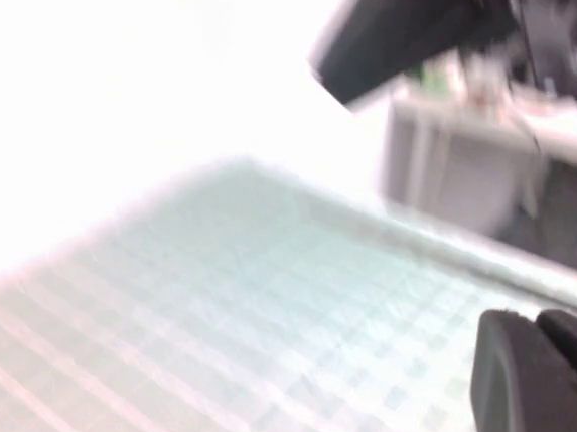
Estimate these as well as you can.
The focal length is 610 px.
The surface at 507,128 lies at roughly 1290 millimeters from the camera.
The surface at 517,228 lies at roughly 1833 millimeters from the camera.
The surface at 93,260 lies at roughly 750 millimeters from the camera.
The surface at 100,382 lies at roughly 577 millimeters from the camera.
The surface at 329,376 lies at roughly 573 millimeters from the camera.
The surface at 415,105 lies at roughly 1375 millimeters from the camera.
